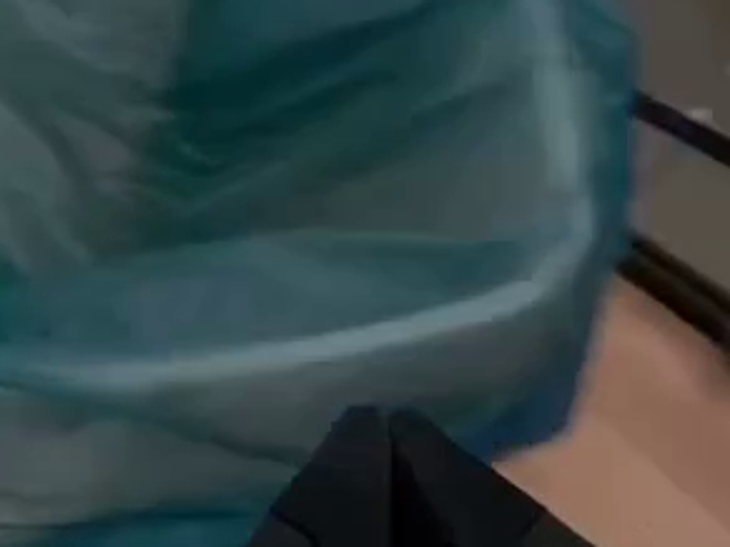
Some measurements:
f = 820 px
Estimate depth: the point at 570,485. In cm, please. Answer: 43.5 cm.
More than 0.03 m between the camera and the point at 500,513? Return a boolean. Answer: True
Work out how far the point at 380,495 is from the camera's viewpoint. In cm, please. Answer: 7.4 cm.
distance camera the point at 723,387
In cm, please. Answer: 46.7 cm.
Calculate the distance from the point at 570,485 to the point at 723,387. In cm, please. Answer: 11.1 cm.
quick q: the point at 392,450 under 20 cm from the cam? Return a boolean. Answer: True
